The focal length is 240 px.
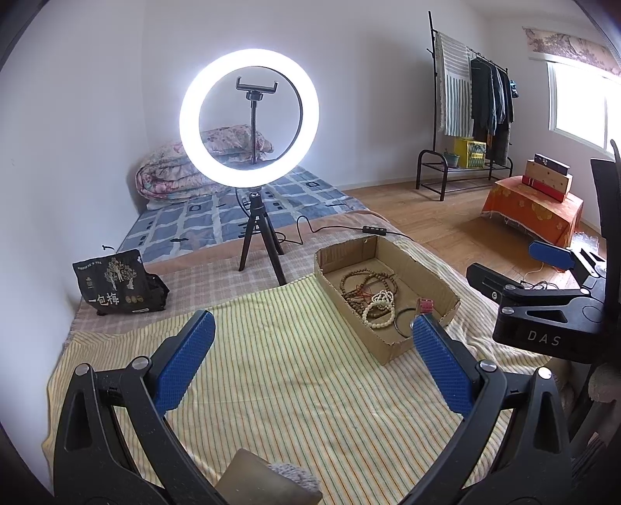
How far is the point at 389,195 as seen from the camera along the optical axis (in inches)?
74.27

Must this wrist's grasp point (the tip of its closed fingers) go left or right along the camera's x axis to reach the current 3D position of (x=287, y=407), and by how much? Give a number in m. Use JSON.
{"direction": "left", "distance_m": 0.033}

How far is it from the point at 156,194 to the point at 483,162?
2.696 metres

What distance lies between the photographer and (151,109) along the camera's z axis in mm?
1154

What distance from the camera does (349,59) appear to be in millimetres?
1438

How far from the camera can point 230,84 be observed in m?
1.303

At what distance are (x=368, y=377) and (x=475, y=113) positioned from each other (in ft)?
7.863

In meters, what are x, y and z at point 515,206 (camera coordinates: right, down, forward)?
(1.373, -0.261, 1.159)

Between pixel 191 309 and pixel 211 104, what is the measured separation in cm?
147.4

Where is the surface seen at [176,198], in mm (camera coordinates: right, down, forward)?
(-696, -238, 1078)

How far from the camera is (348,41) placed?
1.350m

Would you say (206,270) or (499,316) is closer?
(499,316)

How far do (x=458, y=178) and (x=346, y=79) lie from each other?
1.582 metres

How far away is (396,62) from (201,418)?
240.5 cm

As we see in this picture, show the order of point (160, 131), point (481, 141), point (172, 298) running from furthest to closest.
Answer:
point (481, 141)
point (160, 131)
point (172, 298)

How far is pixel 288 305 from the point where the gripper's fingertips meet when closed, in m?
0.329

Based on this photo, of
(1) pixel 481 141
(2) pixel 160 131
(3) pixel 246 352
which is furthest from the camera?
(1) pixel 481 141

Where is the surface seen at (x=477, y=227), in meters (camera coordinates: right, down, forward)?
(1.136, -0.121, 1.343)

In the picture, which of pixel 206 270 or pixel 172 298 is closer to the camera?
pixel 172 298

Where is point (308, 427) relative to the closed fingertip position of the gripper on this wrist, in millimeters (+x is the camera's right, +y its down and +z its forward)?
(-3, 203, 115)

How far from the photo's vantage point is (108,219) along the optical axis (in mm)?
692

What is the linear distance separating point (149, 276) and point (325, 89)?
1725 mm

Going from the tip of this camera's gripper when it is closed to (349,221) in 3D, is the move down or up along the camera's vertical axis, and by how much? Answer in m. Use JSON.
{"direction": "up", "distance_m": 0.109}

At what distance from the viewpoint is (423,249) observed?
0.571 meters

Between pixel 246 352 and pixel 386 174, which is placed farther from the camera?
pixel 386 174

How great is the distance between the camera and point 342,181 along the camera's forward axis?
198.3cm

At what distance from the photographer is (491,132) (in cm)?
154.7
